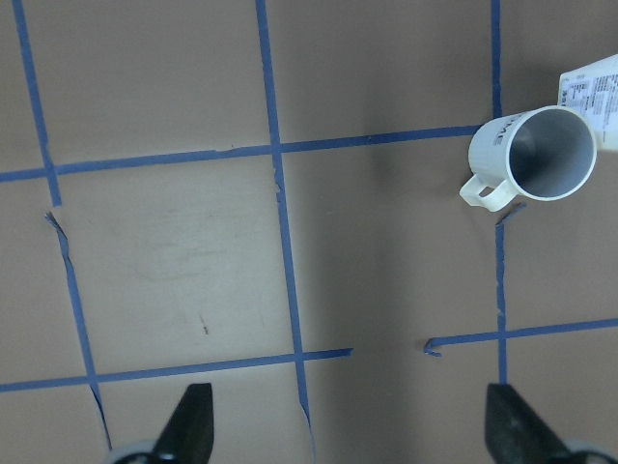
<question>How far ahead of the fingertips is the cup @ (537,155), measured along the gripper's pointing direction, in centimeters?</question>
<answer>33.3 cm.</answer>
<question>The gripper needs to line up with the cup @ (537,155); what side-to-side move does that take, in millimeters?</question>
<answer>Right: 231 mm.</answer>
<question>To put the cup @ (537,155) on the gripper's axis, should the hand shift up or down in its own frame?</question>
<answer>Up.</answer>
